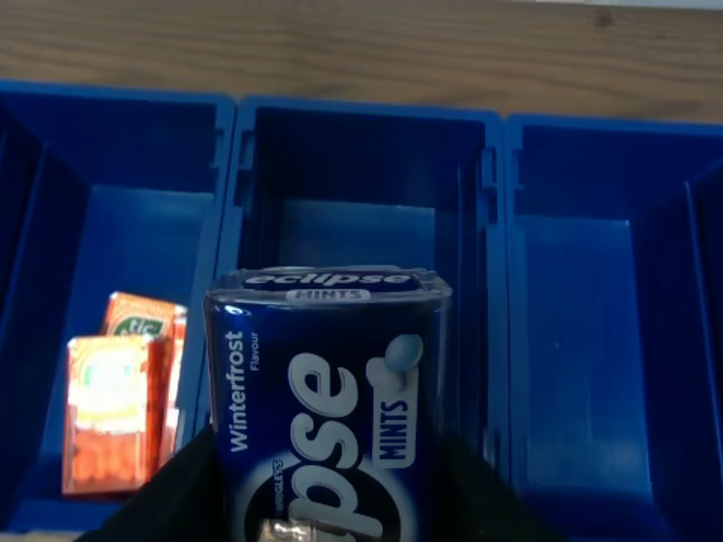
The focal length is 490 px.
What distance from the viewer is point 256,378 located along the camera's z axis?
75 millimetres

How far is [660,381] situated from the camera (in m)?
0.23

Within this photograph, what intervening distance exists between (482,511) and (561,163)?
6.94 inches

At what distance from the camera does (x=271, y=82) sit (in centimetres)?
27.9

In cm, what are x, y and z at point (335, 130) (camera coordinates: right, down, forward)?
(-1.1, -5.6, 19.6)

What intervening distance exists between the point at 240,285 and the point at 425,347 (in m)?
0.03

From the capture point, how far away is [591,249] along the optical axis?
25.7 cm

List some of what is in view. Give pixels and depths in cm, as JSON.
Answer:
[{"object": "blue mint box", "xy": [330, 405], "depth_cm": 7.5}]

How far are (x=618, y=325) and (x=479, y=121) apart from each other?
0.13 meters

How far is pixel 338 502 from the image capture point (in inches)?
3.00

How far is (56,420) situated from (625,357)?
0.887 ft

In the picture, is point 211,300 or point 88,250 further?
point 88,250

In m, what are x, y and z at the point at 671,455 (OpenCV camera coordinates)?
(0.135, 0.081, 0.219)

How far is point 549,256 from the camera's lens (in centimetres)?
25.6

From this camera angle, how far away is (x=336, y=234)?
25.2cm

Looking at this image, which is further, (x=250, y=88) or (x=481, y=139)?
(x=250, y=88)

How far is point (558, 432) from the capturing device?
23.5 centimetres

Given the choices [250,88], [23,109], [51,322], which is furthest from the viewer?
[250,88]
